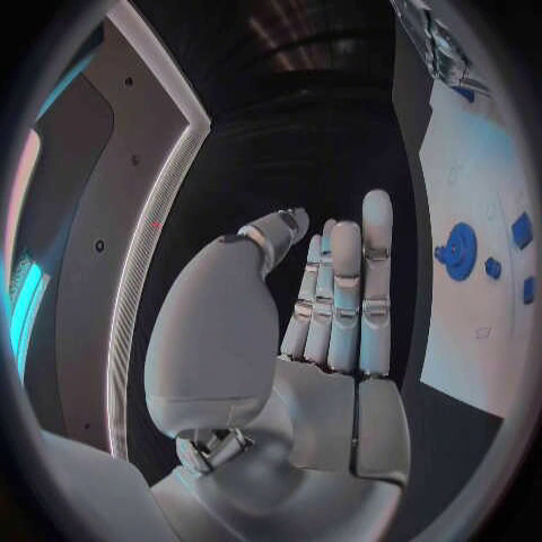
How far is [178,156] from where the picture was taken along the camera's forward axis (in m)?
1.45

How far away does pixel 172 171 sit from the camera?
1.43 m

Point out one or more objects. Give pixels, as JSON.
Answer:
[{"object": "board", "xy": [463, 168]}]
